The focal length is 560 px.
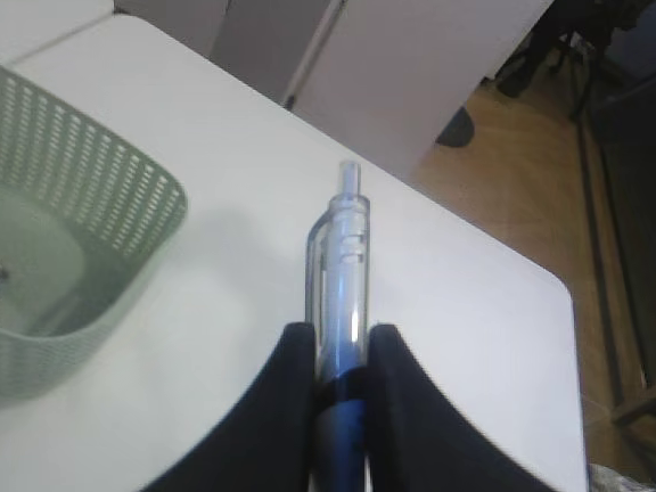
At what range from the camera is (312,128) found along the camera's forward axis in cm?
63.6

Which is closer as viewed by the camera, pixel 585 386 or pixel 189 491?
pixel 189 491

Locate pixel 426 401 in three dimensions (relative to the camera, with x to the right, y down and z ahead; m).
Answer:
(0.015, 0.024, 0.088)

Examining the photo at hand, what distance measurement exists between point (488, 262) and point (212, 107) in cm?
34.4

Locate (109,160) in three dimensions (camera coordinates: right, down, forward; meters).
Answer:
(-0.146, -0.058, 0.377)

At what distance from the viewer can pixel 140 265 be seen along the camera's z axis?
398mm

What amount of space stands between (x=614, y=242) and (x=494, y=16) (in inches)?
60.43

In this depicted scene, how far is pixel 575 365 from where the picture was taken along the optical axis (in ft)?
1.916

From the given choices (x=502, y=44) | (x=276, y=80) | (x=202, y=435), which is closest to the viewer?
(x=202, y=435)

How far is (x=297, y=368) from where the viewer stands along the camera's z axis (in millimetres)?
98

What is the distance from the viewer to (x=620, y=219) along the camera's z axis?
255.0 cm

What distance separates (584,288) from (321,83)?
1.278m

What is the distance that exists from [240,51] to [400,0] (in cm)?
58.2

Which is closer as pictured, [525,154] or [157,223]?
[157,223]

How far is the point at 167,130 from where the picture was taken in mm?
526

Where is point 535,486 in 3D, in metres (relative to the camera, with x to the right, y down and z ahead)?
(0.024, 0.028, 0.066)

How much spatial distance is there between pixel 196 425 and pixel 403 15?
112.5 centimetres

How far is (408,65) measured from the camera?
133.8cm

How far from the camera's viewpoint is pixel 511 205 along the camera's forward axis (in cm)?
221.1

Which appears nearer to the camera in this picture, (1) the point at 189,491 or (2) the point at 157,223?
(1) the point at 189,491

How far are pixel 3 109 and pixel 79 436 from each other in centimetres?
21.8

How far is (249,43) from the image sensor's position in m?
1.592

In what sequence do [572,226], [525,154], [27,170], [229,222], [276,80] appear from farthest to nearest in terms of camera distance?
[525,154], [572,226], [276,80], [229,222], [27,170]
